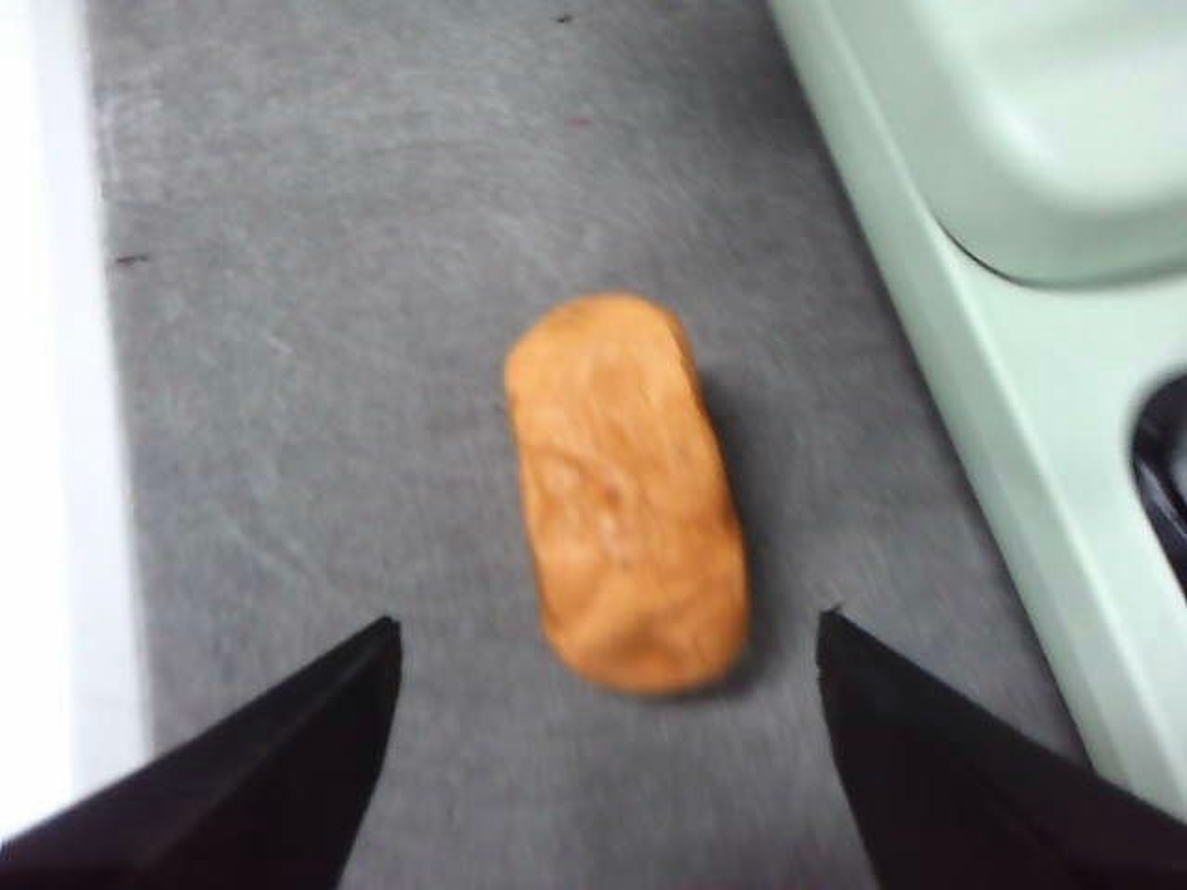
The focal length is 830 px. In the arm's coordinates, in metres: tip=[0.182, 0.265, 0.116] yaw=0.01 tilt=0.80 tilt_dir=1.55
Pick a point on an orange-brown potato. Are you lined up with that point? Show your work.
Orange-brown potato: at (627, 505)
Spot straight below the gripper: (594, 717)
Gap right in the image ~ 0.005 m
Gap up in the image ~ 0.039 m
Image right, in the arm's axes = (cos(yaw), sin(yaw)) = (cos(0.01), sin(0.01)) = (1.000, 0.010)
Image up, in the arm's axes = (-sin(yaw), cos(yaw)) = (-0.010, 1.000)
Move = gap right * image right + gap up * image up = 0.005 * (1.000, 0.010) + 0.039 * (-0.010, 1.000) = (0.005, 0.039) m
Target = tip + move = (0.182, 0.265) + (0.005, 0.039) = (0.187, 0.304) m
Length of the move = sqrt(0.005**2 + 0.039**2) = 0.039 m
Lined up (within 0.02 m)? 0.039 >= 0.02, so no
